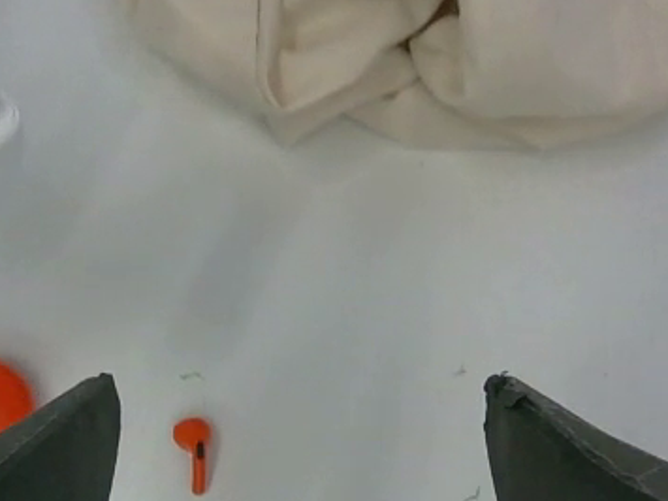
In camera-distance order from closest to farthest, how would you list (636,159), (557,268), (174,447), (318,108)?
(174,447)
(318,108)
(557,268)
(636,159)

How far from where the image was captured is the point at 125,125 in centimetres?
36.8

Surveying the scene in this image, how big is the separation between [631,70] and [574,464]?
0.287m

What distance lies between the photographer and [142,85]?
0.377 meters

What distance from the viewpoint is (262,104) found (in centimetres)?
30.9

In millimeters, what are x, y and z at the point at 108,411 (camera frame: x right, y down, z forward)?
(-43, 31, 138)

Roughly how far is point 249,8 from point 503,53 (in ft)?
0.349

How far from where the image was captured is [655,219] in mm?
385

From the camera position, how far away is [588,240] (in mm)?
377

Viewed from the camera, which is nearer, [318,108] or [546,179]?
[318,108]

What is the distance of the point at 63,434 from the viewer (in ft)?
0.366

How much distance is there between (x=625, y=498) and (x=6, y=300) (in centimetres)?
30.6

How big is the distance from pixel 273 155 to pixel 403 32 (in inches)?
3.44

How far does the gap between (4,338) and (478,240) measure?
9.02 inches

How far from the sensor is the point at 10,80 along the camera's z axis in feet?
1.210

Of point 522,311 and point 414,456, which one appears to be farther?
point 522,311

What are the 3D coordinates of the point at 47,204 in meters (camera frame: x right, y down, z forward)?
(-0.136, -0.022, 0.348)

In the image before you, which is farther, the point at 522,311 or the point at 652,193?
the point at 652,193

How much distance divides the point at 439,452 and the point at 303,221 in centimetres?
12.7

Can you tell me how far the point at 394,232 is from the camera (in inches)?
14.36

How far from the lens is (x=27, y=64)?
1.224 feet

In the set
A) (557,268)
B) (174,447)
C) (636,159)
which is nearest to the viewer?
(174,447)

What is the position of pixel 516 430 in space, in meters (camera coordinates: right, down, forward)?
(0.031, 0.031, 0.124)
